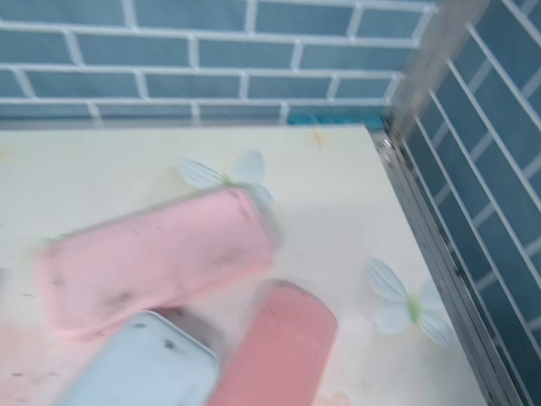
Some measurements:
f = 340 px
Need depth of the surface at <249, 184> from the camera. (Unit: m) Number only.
0.423

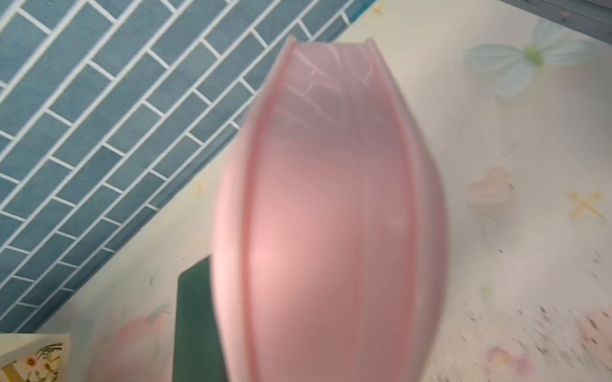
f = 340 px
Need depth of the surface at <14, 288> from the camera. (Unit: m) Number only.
0.661

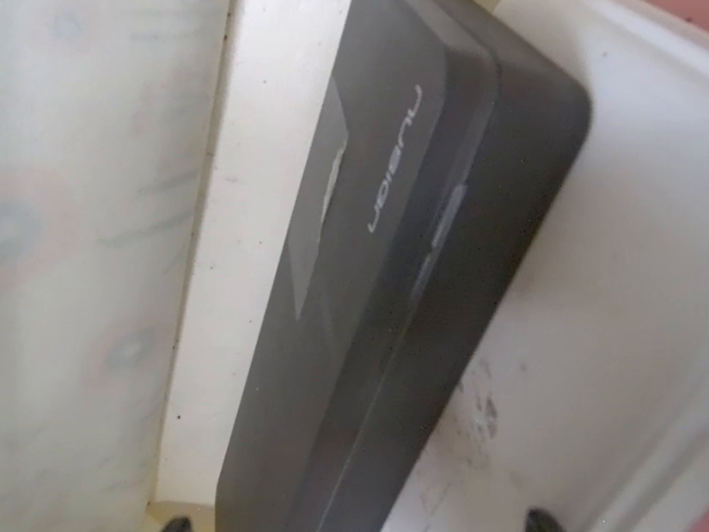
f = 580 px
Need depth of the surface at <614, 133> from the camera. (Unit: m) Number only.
0.105

